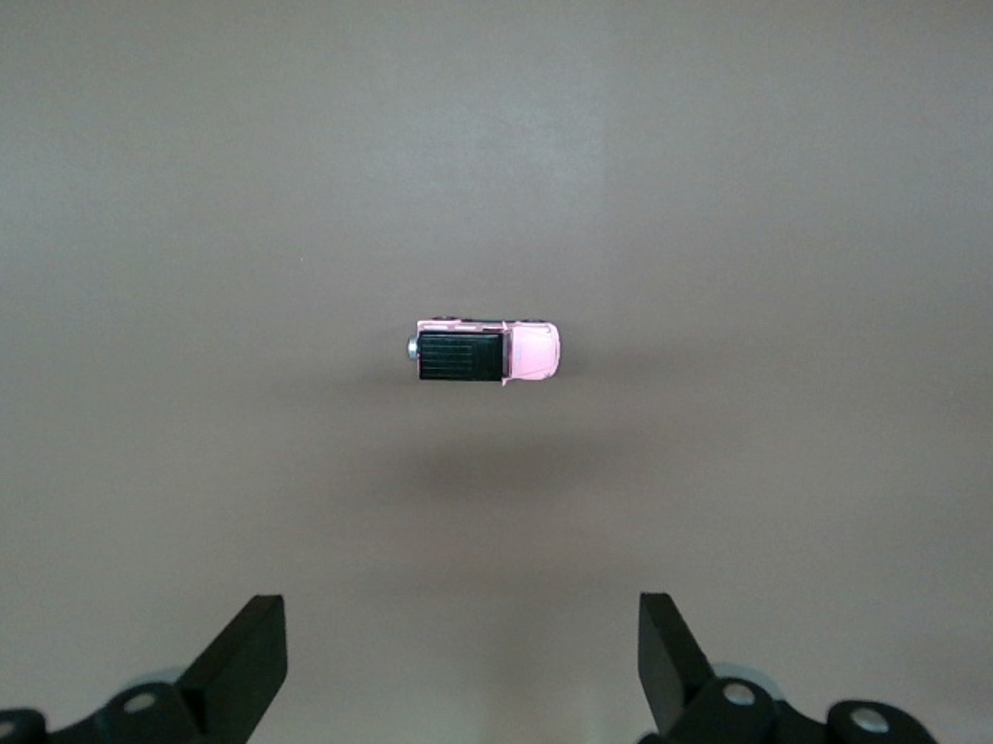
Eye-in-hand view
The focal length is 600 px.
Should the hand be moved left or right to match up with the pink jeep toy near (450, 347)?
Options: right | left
left
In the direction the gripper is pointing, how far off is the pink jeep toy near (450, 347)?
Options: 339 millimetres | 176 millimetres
339 millimetres
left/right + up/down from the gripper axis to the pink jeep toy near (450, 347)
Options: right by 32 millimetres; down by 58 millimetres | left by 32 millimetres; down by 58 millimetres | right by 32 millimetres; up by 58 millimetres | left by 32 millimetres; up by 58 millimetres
left by 32 millimetres; up by 58 millimetres
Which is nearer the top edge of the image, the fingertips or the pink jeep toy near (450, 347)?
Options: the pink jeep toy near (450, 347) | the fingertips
the pink jeep toy near (450, 347)
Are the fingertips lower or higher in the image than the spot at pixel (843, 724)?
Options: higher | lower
higher
